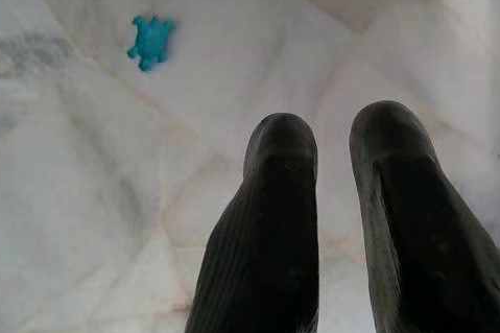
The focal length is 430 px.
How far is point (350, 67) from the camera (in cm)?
70.0
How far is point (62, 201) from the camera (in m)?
0.707
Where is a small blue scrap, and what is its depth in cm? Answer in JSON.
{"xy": [149, 47], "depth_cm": 72.6}
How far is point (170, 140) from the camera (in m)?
0.705
